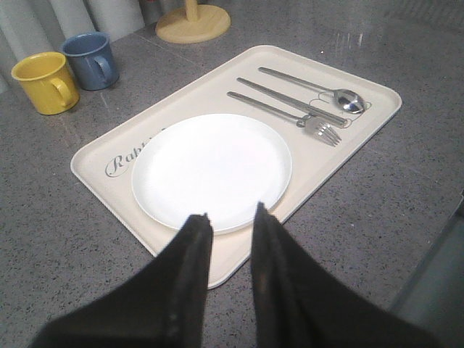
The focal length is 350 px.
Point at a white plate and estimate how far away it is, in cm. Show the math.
Position in the image: (214, 164)
Opposite edges: (132, 174), (290, 174)
Size in pixels = 290 − 132 = 158 px
Real size ≈ 18.4 cm
Distance = focal length × real size ÷ size in pixels = 350 × 18.4 ÷ 158 = 40.8 cm
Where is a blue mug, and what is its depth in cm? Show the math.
Position in the image: (88, 51)
Opposite edges: (82, 33), (97, 89)
Size in pixels = √((97 − 82)² + (89 − 33)²) = 58 px
Real size ≈ 9.2 cm
Distance = focal length × real size ÷ size in pixels = 350 × 9.2 ÷ 58 = 55.5 cm
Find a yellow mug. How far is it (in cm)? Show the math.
Position in the image: (42, 74)
Opposite edges: (34, 54), (56, 113)
Size in pixels = √((56 − 34)² + (113 − 54)²) = 63 px
Real size ≈ 9.3 cm
Distance = focal length × real size ÷ size in pixels = 350 × 9.3 ÷ 63 = 51.7 cm
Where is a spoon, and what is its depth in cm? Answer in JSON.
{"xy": [350, 101], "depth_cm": 49.1}
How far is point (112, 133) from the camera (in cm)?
48.2
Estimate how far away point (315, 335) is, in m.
0.06
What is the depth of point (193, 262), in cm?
8.5
